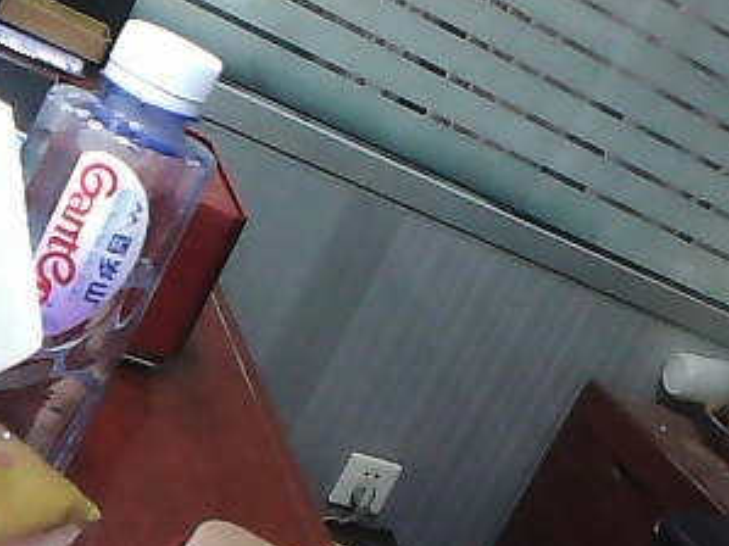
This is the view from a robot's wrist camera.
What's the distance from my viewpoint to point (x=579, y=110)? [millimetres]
Approx. 1475 millimetres
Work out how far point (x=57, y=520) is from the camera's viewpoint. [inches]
Approx. 10.3 inches
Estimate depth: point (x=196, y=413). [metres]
Approx. 0.567 metres
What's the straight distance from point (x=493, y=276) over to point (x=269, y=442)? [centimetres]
Approx. 94.4 centimetres
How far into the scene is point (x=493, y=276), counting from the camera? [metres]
Approx. 1.492 metres
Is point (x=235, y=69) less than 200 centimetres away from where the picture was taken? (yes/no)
Yes
